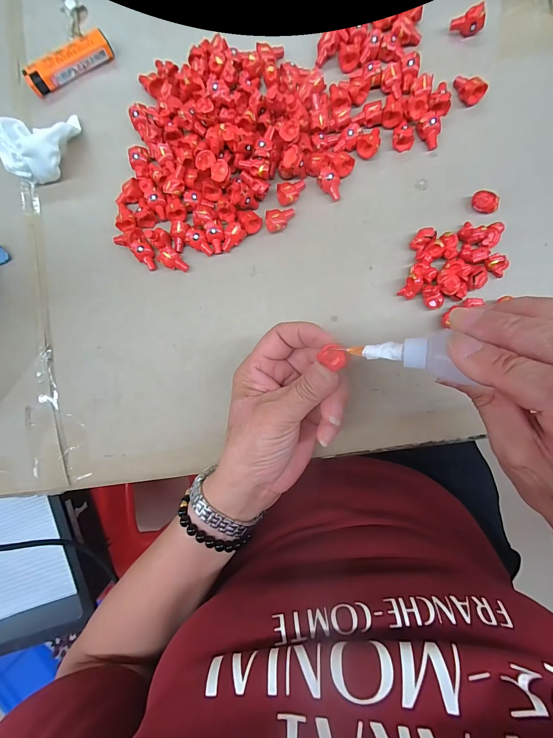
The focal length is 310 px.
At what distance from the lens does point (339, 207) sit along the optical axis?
0.264 metres

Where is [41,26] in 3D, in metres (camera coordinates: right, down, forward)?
(-0.227, -0.331, 0.295)

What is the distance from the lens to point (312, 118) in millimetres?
253

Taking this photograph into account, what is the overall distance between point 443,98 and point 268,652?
40.9cm

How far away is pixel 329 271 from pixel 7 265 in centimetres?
29.5

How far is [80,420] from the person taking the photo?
10.80 inches

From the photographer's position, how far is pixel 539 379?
0.117m

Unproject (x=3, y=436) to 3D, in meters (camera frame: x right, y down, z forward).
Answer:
(-0.248, 0.061, 0.278)

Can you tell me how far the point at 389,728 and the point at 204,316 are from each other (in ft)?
0.908

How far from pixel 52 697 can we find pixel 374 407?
307 mm

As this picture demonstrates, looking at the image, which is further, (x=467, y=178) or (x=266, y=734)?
(x=467, y=178)

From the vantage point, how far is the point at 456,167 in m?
0.258

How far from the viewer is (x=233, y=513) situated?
22.4 centimetres

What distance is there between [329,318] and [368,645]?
21.4cm

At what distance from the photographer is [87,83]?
0.945 ft

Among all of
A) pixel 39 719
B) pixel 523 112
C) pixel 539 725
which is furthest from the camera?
pixel 523 112

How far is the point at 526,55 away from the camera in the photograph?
25.9 centimetres

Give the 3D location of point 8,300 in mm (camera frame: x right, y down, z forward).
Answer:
(-246, -62, 280)

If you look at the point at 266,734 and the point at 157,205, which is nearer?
the point at 266,734

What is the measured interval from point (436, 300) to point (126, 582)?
0.345 m

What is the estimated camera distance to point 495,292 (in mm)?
251

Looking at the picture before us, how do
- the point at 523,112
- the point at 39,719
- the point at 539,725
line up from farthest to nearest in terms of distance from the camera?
1. the point at 523,112
2. the point at 39,719
3. the point at 539,725
